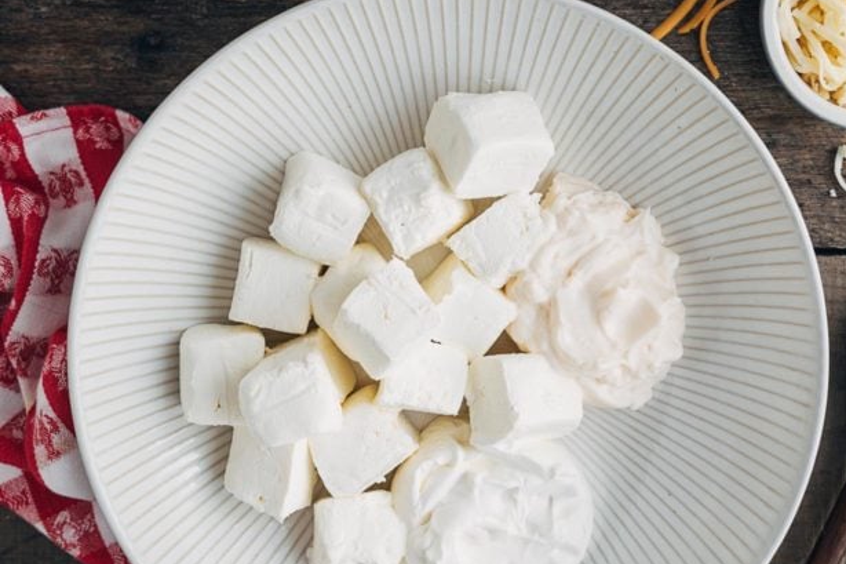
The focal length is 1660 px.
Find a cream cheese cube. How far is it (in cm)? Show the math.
Pixel: (488, 142)
Endpoints: (426, 130), (551, 153)
Size in pixels = sqrt((551 - 426)^2 + (153 - 130)^2) = 127 px
Actual size: about 4.6 cm
Distance = focal length * actual size / size in pixels = 1660 * 4.6 / 127 = 60.1 cm
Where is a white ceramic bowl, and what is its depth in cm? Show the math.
Pixel: (637, 464)
Endpoints: (113, 182), (791, 519)
Size in pixels = sqrt((791 - 113)^2 + (519 - 182)^2) = 757 px
Actual size: about 28.5 cm
Distance = focal length * actual size / size in pixels = 1660 * 28.5 / 757 = 62.5 cm
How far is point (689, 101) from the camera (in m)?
0.618
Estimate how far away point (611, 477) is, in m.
0.643
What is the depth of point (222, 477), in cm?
63.5
